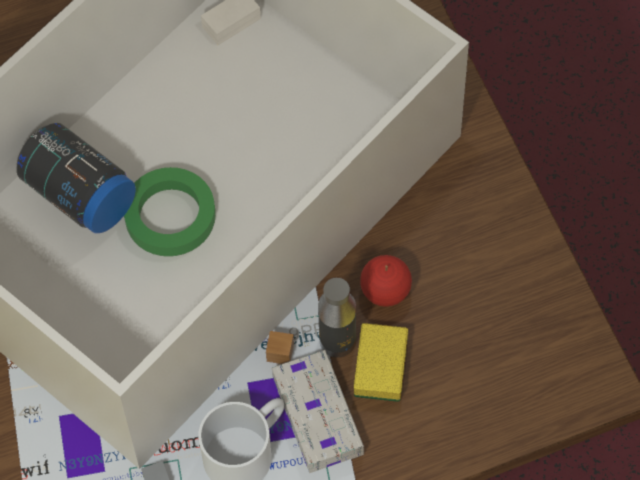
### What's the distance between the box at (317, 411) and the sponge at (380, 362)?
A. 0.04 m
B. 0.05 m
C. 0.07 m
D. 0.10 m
D

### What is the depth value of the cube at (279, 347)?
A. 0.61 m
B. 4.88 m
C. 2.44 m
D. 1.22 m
C

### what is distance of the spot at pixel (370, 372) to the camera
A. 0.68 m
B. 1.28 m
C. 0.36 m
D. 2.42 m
D

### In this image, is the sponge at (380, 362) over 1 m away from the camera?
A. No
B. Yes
B

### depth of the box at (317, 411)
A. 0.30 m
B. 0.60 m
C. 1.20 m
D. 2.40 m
D

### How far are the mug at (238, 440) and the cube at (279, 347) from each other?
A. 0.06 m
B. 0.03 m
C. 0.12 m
C

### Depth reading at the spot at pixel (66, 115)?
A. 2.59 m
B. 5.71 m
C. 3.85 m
A

